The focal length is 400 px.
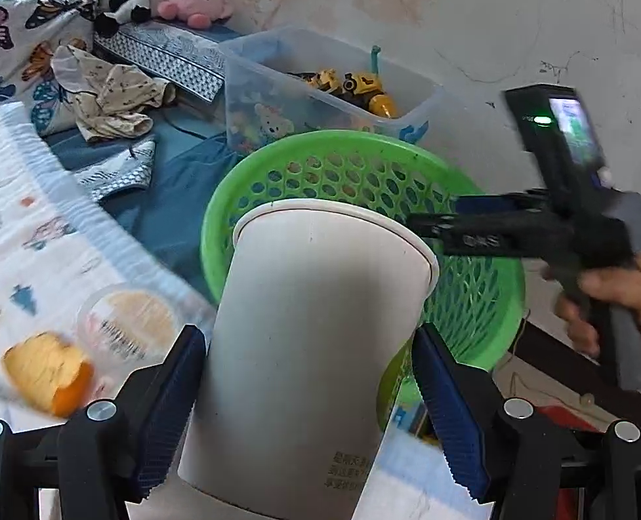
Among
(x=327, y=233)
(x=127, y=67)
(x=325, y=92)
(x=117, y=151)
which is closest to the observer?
(x=327, y=233)

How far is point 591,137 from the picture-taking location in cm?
21.4

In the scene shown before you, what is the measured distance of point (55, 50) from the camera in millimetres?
823

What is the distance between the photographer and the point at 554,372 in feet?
3.625

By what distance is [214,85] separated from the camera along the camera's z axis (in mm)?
883

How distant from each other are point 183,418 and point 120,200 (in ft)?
2.459

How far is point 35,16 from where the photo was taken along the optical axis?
0.753 meters

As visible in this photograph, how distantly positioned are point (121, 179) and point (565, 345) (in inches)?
49.23

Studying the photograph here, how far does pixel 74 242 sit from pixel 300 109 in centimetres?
56.2

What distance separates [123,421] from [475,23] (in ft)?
3.042

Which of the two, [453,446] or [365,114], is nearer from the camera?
[453,446]

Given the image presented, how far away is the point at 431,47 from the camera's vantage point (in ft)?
2.646

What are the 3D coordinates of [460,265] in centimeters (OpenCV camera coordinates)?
(14.5, 0.8, 40.2)

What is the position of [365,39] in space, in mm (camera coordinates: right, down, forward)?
(113, -536, 876)

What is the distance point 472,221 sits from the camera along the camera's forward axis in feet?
0.792

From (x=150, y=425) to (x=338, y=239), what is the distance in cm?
6.2

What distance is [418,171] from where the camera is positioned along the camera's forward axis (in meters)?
0.403

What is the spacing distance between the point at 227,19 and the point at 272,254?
118.7cm

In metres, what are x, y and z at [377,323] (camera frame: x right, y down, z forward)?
(0.014, 0.016, 0.100)

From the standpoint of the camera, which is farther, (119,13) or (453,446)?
(119,13)

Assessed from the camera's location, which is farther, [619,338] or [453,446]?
[619,338]

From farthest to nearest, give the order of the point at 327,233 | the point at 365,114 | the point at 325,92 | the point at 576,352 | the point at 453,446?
the point at 576,352, the point at 325,92, the point at 365,114, the point at 327,233, the point at 453,446

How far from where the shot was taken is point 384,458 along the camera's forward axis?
0.231 metres
